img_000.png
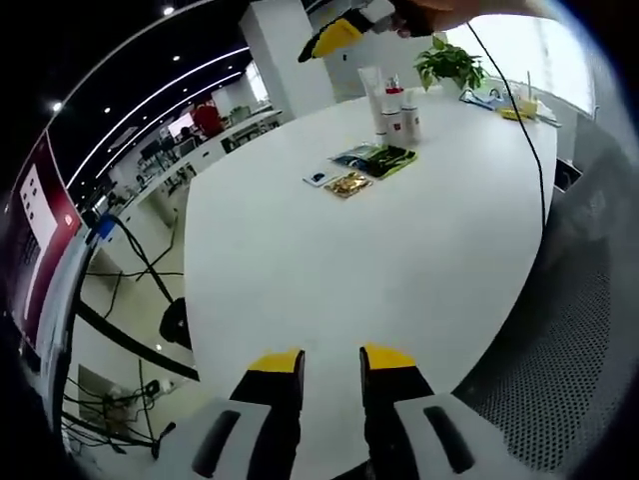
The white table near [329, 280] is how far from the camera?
Roughly 22 cm.
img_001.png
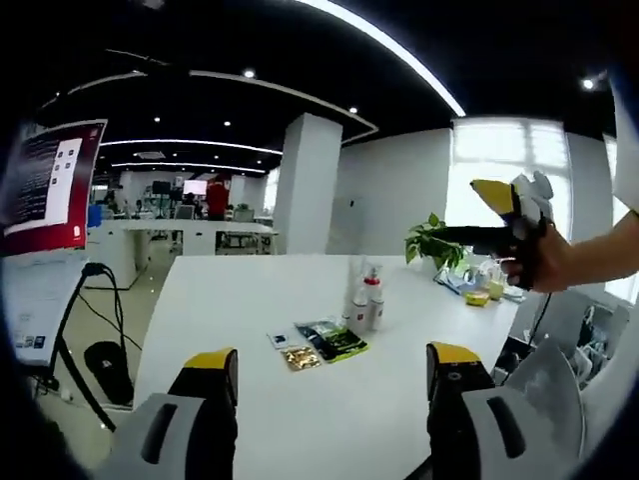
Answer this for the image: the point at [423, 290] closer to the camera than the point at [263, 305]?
No.
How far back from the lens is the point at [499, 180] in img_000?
Roughly 25 cm.
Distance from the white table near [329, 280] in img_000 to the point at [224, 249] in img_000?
Roughly 20 cm.
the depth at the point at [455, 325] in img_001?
Roughly 57 cm.
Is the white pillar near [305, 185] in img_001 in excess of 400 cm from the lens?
No.
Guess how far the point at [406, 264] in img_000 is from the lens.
Roughly 21 cm.
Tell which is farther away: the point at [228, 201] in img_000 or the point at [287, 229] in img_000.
The point at [228, 201] in img_000.
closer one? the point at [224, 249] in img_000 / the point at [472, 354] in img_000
The point at [472, 354] in img_000.
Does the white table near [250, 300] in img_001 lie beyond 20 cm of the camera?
Yes.
